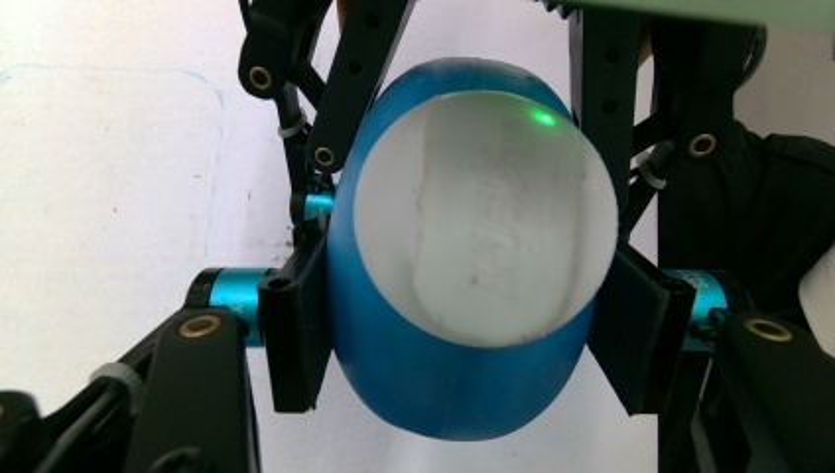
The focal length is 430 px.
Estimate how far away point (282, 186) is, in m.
0.29
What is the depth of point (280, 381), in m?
0.08
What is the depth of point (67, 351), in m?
0.28
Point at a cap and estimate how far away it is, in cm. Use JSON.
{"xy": [483, 227], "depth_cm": 6.7}
